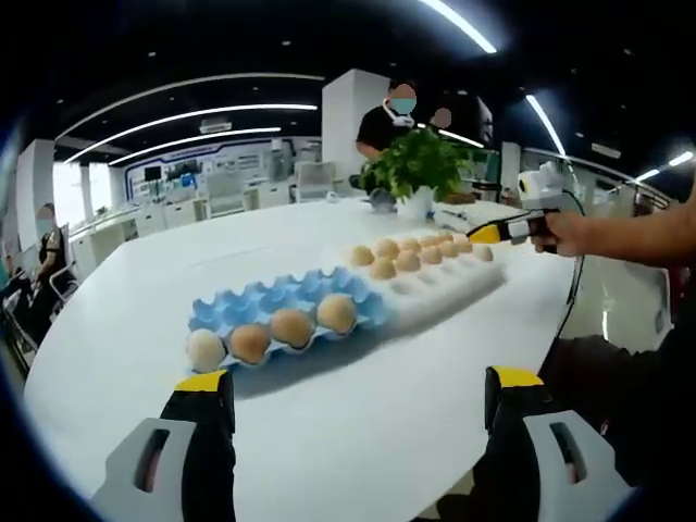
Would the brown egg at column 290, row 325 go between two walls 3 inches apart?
Yes

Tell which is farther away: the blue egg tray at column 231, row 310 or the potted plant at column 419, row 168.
potted plant

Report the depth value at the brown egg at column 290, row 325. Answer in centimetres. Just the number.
21.0

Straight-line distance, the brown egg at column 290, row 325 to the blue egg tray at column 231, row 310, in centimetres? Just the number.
10.0

